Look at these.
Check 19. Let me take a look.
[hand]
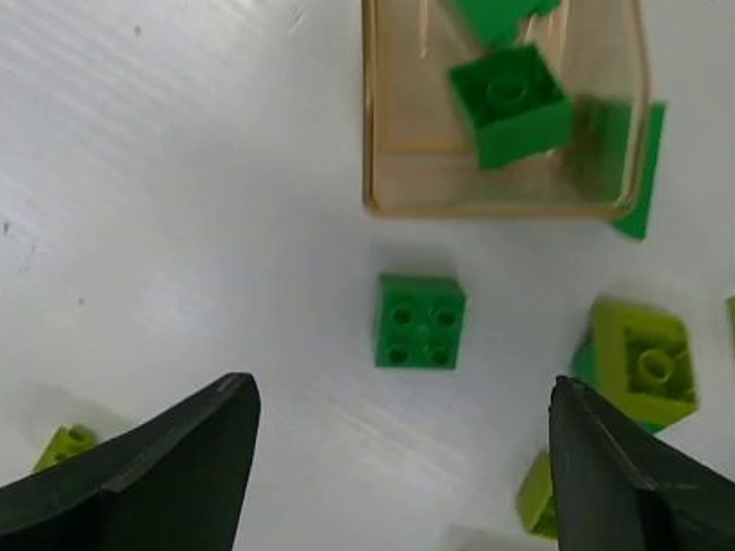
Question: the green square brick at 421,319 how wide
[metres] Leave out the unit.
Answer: 0.03

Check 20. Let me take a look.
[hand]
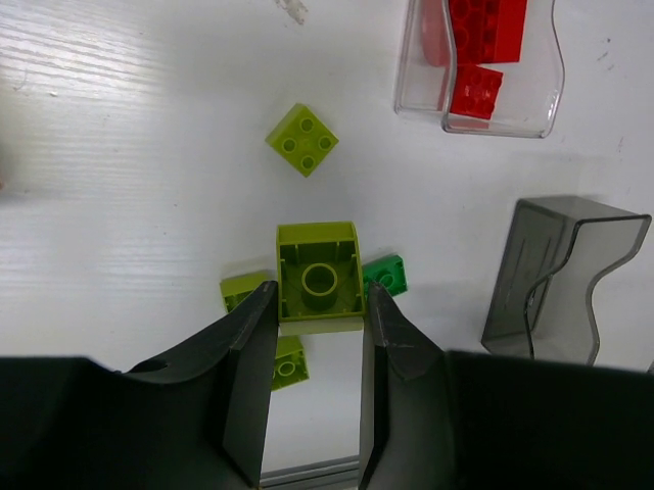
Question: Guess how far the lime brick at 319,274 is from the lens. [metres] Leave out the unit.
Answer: 0.16

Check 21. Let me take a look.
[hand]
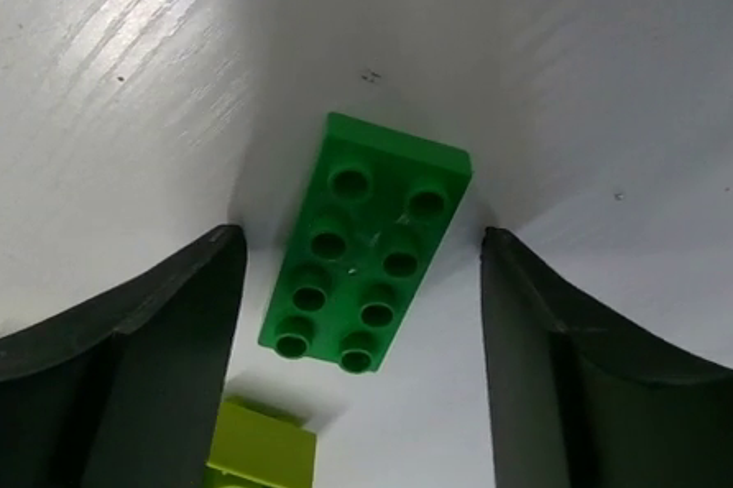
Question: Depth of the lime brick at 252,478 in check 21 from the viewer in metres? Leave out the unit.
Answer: 0.17

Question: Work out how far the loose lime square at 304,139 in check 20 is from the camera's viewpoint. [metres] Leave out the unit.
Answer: 0.24

